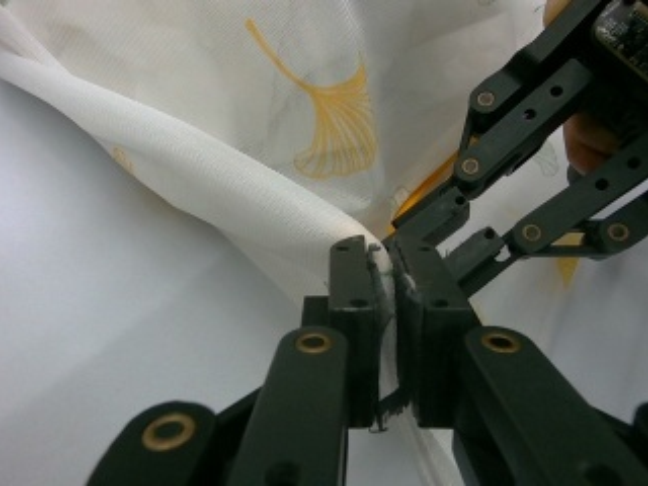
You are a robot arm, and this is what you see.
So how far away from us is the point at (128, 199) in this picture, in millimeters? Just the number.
206
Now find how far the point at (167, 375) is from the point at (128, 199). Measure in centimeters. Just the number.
8.6
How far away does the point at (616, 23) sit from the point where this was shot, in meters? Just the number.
0.134
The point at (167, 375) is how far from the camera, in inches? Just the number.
6.5
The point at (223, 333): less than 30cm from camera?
Yes.
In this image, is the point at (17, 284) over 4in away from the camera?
Yes.
